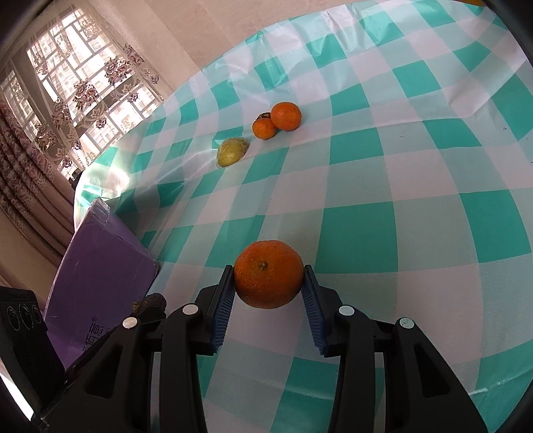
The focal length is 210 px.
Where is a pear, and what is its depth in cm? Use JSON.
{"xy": [231, 151], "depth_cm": 30.2}
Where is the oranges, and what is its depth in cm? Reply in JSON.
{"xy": [286, 115], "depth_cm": 25.5}
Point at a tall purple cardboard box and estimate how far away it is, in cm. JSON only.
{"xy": [100, 276], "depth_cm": 17.1}
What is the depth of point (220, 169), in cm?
32.3
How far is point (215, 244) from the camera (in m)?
0.207
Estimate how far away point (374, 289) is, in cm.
10.5
